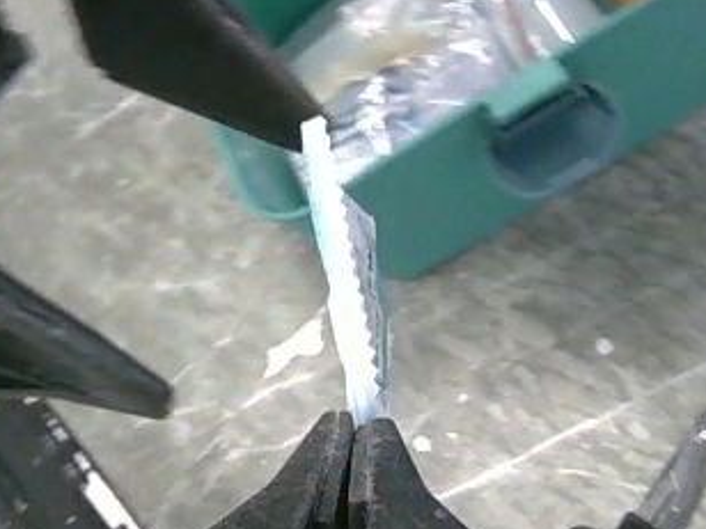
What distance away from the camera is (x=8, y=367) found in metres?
0.199

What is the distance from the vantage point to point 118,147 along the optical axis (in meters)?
0.529

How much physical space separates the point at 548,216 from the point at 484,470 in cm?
12.1

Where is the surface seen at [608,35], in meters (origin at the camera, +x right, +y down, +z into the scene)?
(0.085, -0.076, 0.301)

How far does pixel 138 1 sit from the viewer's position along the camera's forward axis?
0.224 m

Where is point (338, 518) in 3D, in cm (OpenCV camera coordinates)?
(-0.2, 2.9, 10.0)

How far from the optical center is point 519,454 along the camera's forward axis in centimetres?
39.8

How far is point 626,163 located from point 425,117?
0.354 ft

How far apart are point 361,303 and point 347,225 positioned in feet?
0.046

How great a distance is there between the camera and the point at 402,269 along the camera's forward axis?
41.6 centimetres

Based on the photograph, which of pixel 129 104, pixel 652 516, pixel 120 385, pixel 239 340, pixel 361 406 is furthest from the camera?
pixel 129 104

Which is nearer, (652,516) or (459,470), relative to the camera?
(652,516)

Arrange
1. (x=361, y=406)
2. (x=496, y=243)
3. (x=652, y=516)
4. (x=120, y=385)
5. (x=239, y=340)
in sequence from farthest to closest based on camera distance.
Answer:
1. (x=239, y=340)
2. (x=496, y=243)
3. (x=652, y=516)
4. (x=120, y=385)
5. (x=361, y=406)

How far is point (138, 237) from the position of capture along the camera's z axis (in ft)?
1.666

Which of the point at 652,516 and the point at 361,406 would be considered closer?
the point at 361,406

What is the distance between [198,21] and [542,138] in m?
0.141

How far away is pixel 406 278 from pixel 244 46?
0.221 metres

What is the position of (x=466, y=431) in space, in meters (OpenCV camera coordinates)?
(0.052, 0.077, 0.410)

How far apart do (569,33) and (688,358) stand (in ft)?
0.485

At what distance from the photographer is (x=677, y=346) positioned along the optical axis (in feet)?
1.255

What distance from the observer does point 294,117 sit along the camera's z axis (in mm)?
233

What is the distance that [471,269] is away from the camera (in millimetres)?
428
